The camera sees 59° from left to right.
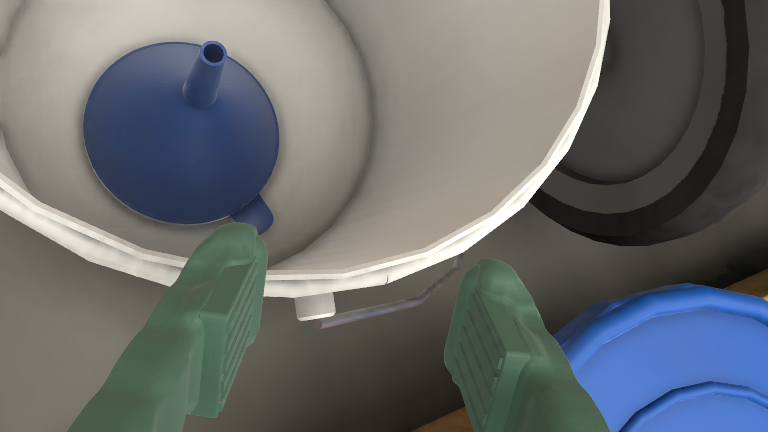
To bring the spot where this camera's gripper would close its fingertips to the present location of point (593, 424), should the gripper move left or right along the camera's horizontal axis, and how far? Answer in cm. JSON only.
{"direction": "right", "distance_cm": 4.5}

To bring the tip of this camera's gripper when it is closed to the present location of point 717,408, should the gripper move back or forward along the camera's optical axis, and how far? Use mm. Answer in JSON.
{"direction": "forward", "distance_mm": 146}

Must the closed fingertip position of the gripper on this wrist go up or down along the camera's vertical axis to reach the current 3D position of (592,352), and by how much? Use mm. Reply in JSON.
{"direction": "down", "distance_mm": 37}

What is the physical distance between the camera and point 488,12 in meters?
0.346

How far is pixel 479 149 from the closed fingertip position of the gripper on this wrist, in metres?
0.157

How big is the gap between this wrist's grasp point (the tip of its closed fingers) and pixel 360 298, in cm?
27.1

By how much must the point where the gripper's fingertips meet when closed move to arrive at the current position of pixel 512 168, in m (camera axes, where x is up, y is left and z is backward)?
(0.041, -0.057, -0.090)

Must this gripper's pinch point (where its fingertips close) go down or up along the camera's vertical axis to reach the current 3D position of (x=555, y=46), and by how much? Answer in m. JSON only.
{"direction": "up", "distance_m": 0.096}

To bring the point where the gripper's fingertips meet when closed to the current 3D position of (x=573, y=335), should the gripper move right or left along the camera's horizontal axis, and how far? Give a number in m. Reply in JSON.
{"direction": "right", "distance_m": 0.091}

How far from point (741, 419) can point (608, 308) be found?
0.298 feet

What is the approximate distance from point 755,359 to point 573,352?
11.3 centimetres

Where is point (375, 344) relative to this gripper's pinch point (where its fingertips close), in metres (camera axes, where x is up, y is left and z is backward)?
(-0.062, -0.001, -0.267)

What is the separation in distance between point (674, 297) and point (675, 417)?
0.055 meters

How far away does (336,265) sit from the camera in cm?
24.6

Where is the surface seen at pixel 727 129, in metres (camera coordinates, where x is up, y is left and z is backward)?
(0.040, -0.159, -0.312)

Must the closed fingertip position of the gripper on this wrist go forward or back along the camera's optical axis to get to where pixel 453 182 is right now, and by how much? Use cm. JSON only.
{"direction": "forward", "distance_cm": 13.5}

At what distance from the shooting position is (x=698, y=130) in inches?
13.07

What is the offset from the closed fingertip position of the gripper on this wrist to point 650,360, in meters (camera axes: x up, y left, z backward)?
(-0.045, -0.130, -0.137)

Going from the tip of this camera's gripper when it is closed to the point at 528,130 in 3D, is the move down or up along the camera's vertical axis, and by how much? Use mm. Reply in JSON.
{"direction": "up", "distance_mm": 58}

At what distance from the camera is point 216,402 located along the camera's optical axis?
0.140m
